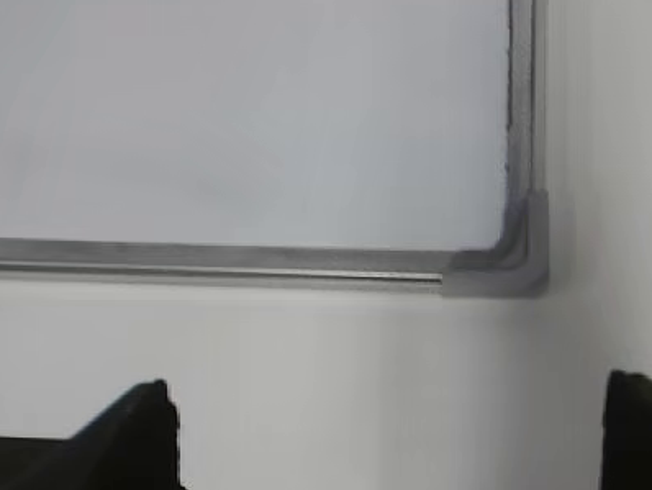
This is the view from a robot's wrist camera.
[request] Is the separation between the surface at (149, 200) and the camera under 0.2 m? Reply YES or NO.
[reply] NO
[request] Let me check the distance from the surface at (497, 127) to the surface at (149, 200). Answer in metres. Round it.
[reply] Somewhere around 0.16 m.
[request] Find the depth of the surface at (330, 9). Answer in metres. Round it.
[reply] 0.40 m, roughly.
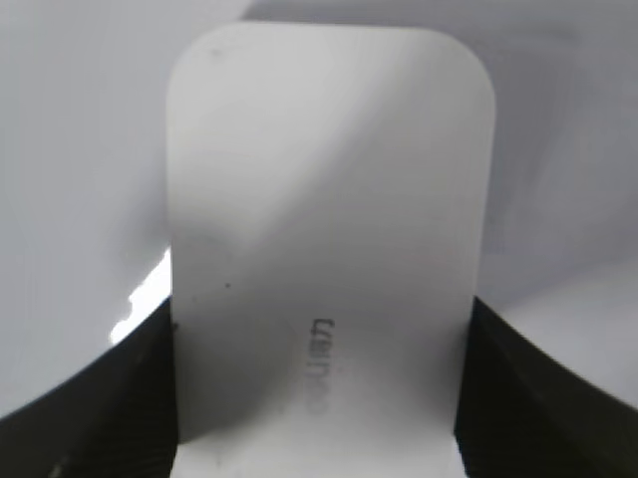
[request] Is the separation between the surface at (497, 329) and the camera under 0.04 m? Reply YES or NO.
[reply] NO
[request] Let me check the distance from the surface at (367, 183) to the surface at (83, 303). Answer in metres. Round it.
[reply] Somewhere around 0.10 m.
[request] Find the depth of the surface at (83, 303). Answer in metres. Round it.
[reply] 0.15 m, roughly.
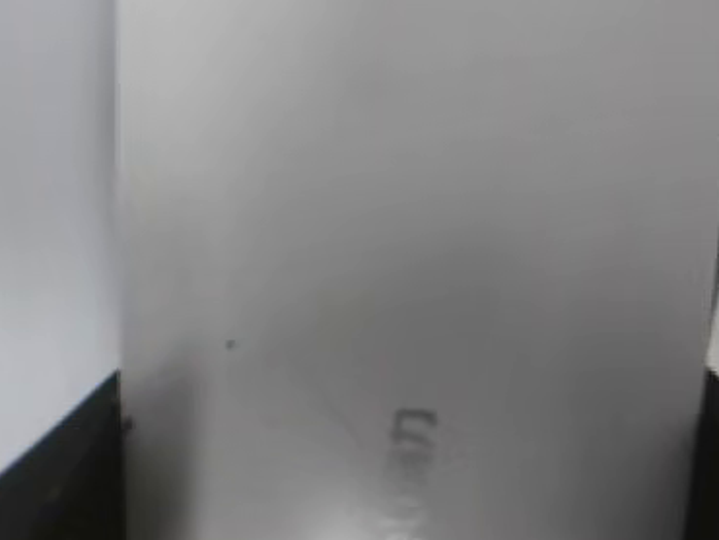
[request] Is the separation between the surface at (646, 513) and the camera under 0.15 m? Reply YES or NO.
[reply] YES
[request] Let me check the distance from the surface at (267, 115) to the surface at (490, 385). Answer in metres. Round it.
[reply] Somewhere around 0.04 m.
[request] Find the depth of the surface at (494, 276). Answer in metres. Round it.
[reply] 0.10 m, roughly.
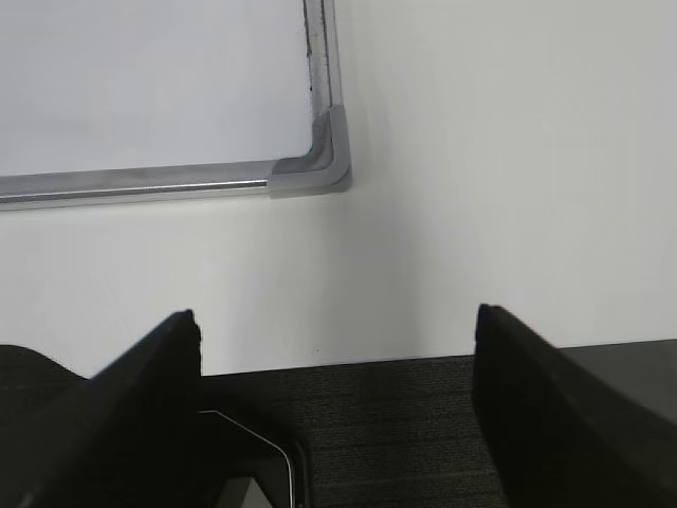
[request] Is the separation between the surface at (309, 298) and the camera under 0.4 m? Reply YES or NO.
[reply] YES
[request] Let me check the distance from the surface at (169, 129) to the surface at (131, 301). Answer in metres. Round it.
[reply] Somewhere around 0.10 m.
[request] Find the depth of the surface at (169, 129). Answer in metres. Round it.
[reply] 0.29 m, roughly.
